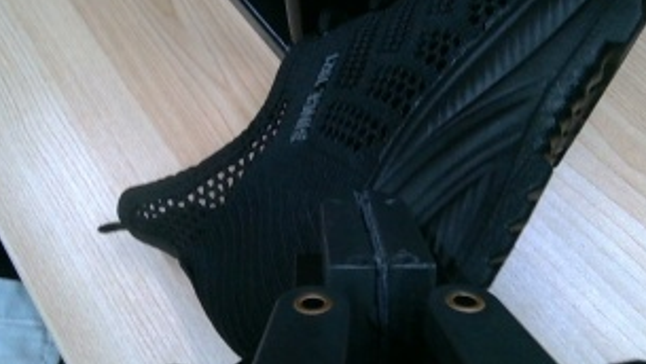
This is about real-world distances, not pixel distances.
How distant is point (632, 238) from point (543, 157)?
0.112 metres

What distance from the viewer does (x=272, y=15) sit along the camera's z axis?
22.3cm

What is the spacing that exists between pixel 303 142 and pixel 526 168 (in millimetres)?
63

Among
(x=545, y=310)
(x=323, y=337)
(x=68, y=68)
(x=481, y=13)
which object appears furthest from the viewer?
(x=68, y=68)

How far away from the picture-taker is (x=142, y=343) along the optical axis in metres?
0.182

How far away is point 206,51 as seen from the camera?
22.7 centimetres

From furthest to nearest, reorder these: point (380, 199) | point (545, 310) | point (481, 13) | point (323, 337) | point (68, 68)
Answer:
point (68, 68)
point (545, 310)
point (481, 13)
point (380, 199)
point (323, 337)

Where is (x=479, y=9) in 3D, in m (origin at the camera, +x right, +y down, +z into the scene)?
(0.045, -0.050, 0.133)

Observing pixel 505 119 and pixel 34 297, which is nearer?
pixel 505 119

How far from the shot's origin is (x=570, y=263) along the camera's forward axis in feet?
0.618

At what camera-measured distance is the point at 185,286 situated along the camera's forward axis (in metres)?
0.189

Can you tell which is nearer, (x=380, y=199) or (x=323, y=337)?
(x=323, y=337)

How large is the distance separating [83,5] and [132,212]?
0.141 meters

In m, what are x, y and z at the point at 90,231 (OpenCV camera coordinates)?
(-0.101, 0.022, 0.198)

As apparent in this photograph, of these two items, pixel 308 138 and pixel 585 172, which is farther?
pixel 585 172

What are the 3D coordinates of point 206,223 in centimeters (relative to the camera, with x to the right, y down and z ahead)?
(-3.9, 1.4, 15.5)

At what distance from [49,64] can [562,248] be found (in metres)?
0.253

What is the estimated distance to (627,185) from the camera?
0.199 meters

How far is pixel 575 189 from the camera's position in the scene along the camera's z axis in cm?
19.9

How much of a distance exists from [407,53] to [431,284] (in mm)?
81

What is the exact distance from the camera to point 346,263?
78mm

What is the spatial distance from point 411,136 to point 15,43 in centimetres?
21.8

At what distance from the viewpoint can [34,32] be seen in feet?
0.768
